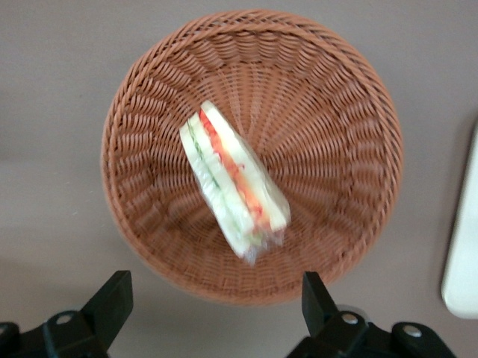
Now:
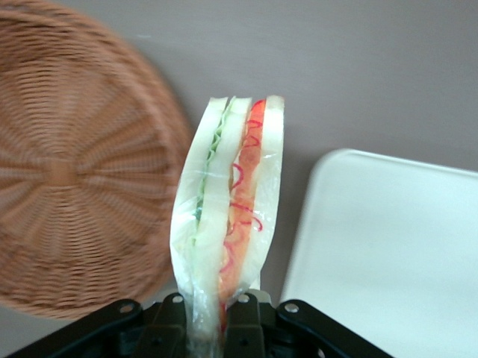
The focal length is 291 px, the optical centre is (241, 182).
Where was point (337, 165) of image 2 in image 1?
out of view
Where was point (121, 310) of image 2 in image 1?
on the gripper
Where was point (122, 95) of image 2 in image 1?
[304, 87]
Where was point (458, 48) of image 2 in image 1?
out of view
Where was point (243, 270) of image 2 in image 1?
moved
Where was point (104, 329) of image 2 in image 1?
on the gripper
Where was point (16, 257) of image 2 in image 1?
[207, 256]
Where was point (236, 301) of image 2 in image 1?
on the gripper
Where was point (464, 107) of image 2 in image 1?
out of view
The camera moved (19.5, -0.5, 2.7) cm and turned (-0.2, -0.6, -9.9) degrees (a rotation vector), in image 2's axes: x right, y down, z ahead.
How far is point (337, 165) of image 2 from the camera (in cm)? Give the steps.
Same point in image 1: out of view, so can't triangulate
Depth by eye ≈ 28.7 cm
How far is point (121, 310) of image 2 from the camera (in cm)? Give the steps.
Same point in image 1: it moves with the camera, so can't triangulate
Depth by eye ≈ 10.6 cm
